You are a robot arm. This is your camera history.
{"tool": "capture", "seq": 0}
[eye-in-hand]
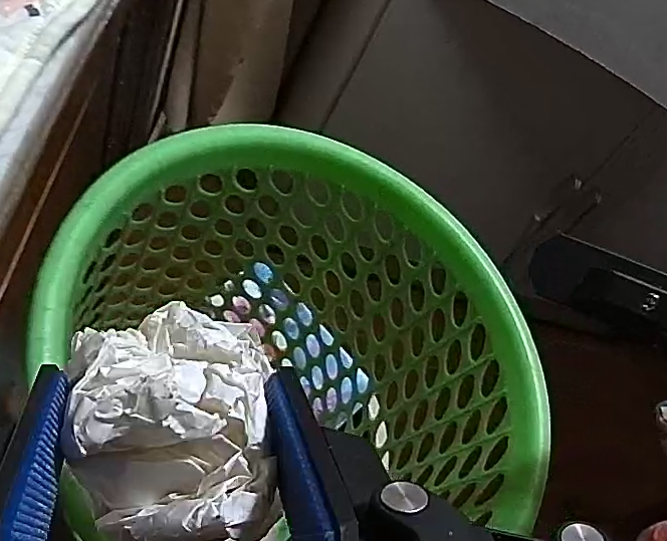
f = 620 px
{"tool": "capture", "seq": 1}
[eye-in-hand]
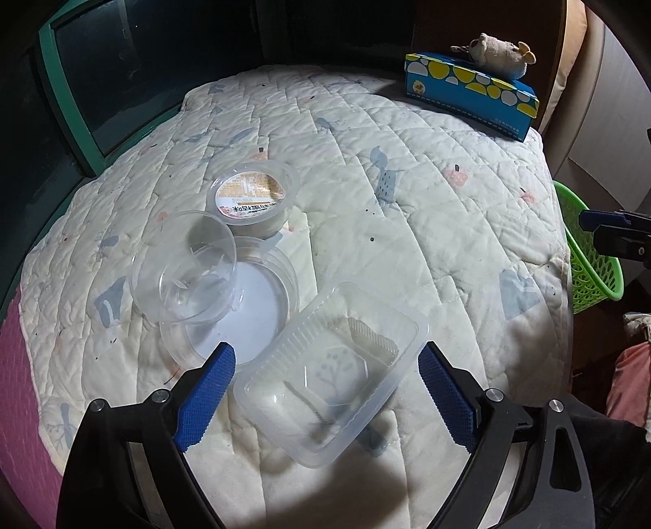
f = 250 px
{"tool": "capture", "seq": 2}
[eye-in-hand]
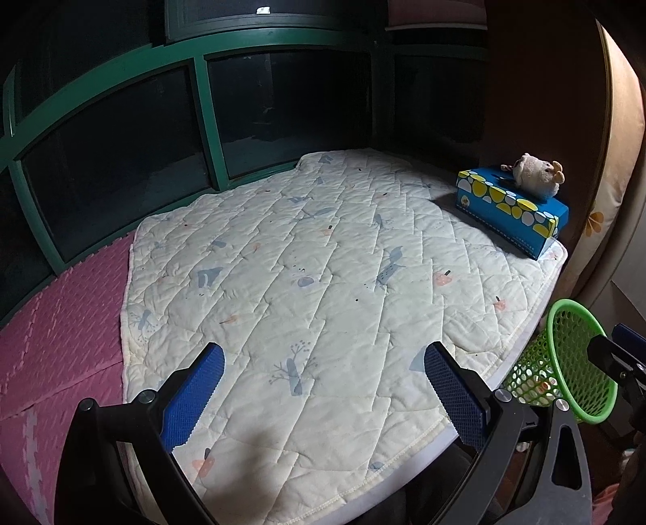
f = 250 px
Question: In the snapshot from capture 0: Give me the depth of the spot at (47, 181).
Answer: ~10.5 inches.

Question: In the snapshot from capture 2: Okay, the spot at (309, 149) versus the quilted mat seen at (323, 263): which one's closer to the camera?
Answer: The quilted mat seen at (323, 263).

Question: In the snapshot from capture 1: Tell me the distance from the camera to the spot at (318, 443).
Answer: ~4.4 inches.

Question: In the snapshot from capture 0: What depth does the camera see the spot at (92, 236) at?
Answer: ~9.5 inches.

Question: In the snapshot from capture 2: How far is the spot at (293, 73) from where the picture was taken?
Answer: ~22.1 inches.

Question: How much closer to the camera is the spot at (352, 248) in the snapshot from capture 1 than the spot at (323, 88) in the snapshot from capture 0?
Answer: 22.5 inches.

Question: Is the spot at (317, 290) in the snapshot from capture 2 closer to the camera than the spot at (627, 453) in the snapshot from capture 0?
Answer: Yes.

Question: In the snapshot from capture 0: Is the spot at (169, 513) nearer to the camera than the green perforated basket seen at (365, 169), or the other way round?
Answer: The spot at (169, 513).

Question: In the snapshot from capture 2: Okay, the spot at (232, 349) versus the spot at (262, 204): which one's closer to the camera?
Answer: The spot at (232, 349).

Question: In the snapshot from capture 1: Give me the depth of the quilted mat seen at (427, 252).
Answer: ~6.7 inches.

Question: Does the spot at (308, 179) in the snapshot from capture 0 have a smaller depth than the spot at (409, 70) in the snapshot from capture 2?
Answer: Yes.

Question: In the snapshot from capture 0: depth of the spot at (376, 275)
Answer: ~16.0 inches.

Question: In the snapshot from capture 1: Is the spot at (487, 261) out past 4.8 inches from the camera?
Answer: Yes.

